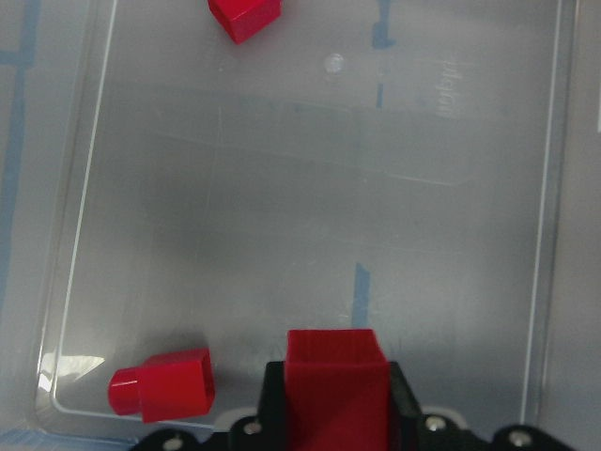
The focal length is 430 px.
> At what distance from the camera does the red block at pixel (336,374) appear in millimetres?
approx. 133 mm
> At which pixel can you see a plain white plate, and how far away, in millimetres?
not in view
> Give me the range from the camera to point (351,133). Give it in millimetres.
approx. 297 mm
